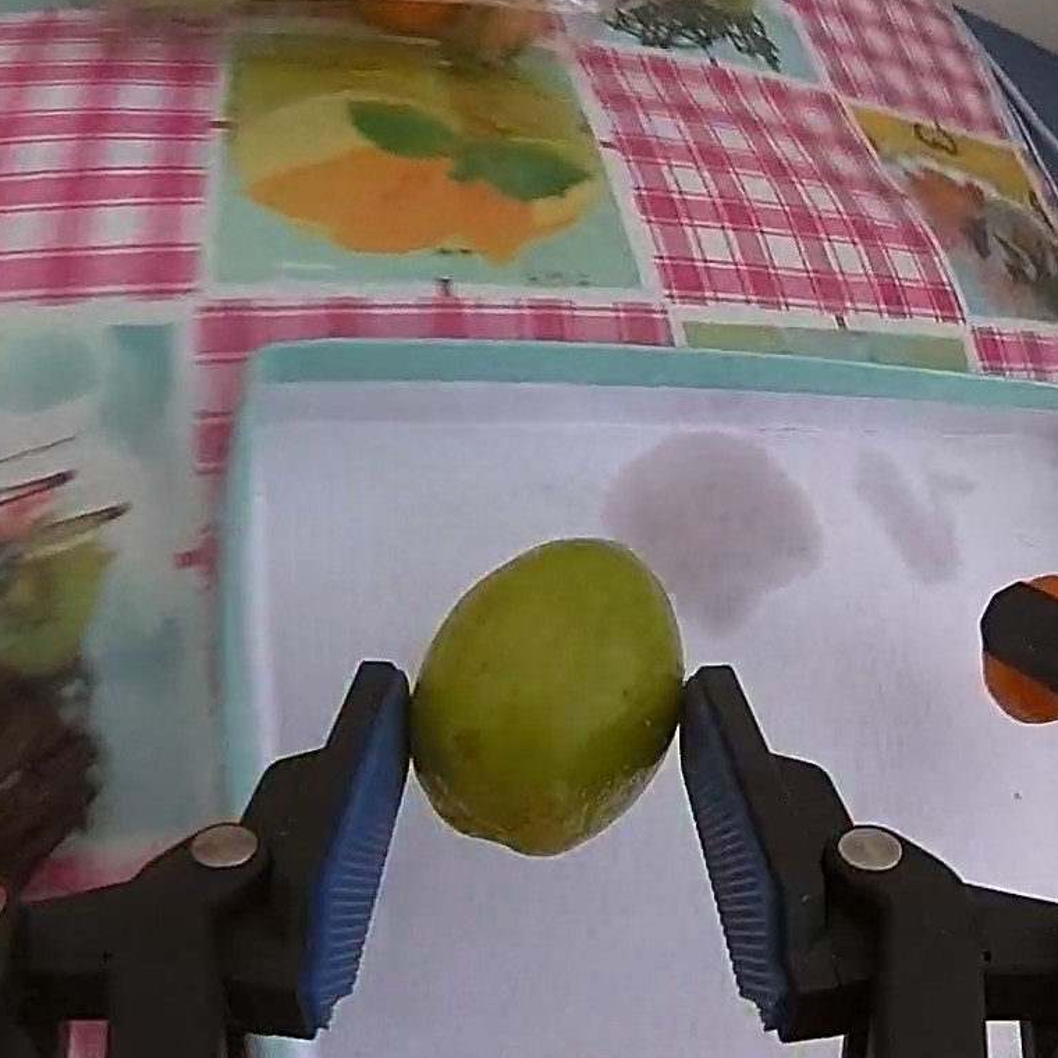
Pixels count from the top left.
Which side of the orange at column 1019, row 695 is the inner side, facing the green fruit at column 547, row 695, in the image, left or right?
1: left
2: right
1
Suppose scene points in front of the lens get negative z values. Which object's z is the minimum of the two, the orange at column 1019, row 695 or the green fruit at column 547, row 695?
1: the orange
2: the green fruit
1
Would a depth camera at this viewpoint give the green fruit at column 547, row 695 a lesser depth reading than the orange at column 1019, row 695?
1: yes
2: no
1
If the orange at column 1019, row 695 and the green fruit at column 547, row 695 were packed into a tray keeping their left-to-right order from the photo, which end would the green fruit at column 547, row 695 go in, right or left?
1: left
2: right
1
